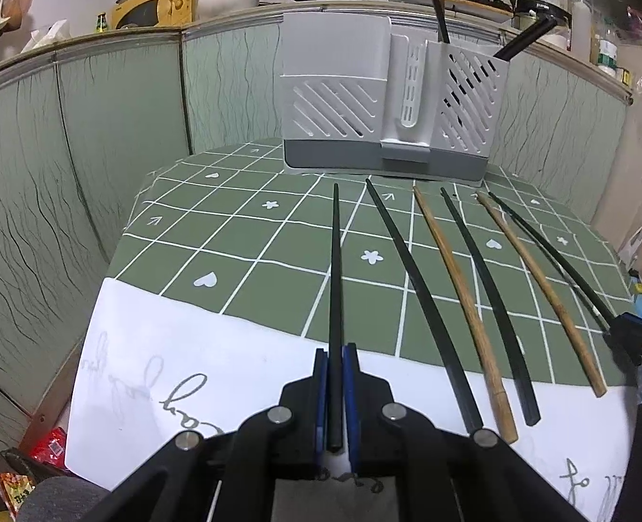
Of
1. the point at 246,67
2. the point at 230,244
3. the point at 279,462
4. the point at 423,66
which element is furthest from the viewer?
the point at 246,67

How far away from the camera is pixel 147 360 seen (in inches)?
5.00

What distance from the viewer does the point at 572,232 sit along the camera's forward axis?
246mm

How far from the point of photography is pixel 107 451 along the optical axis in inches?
3.45

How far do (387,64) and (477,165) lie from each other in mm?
155

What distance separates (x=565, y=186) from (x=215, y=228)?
0.892 metres

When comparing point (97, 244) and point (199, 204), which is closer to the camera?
point (199, 204)

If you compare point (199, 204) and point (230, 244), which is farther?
point (199, 204)

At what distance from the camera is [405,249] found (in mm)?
202

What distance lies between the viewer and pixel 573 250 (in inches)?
8.59

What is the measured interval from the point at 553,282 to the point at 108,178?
2.839 ft

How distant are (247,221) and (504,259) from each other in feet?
0.681

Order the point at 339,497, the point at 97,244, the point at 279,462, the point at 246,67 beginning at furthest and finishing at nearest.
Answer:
the point at 246,67 > the point at 97,244 > the point at 339,497 > the point at 279,462

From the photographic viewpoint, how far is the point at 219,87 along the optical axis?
73.7 cm

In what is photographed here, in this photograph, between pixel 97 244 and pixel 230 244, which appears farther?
pixel 97 244

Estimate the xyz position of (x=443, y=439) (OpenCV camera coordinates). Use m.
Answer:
(0.030, 0.044, 0.059)

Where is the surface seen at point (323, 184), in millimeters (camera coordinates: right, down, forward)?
(2, -77, 289)

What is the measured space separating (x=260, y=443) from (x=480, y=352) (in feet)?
0.404

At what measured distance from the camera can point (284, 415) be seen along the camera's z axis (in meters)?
0.072

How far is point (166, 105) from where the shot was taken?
2.356ft

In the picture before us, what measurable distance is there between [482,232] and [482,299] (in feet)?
0.290

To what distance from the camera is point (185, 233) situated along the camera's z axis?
0.220 meters

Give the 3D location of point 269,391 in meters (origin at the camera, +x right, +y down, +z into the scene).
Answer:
(-0.023, 0.057, 0.119)
